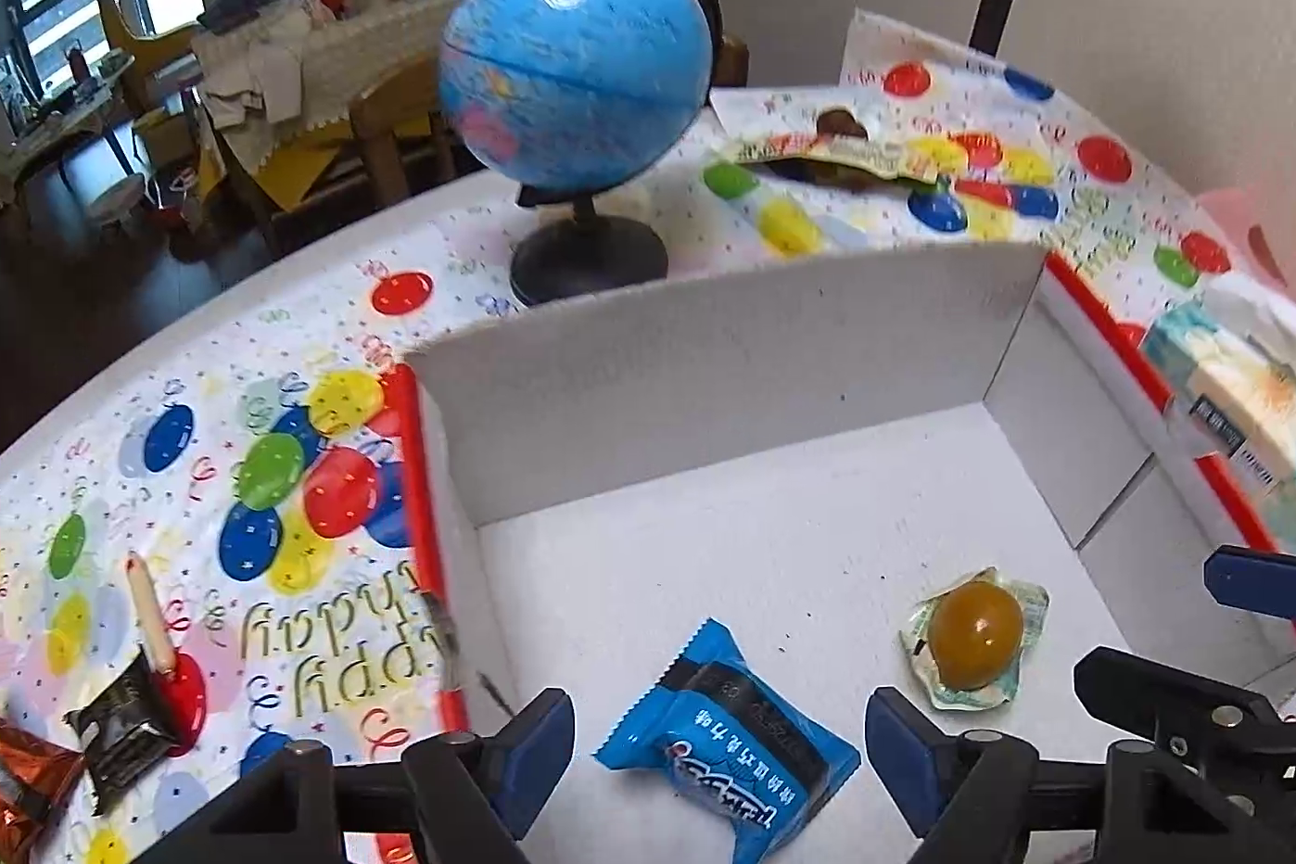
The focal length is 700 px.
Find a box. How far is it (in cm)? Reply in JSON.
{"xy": [786, 451], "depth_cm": 33.4}
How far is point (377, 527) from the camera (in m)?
0.302
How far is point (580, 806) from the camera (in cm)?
24.6
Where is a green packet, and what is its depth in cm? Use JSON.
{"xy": [1029, 593], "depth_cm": 27.6}
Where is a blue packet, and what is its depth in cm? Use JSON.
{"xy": [715, 728], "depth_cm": 22.0}
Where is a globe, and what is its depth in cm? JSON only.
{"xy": [576, 58], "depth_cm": 23.8}
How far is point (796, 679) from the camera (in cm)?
27.7
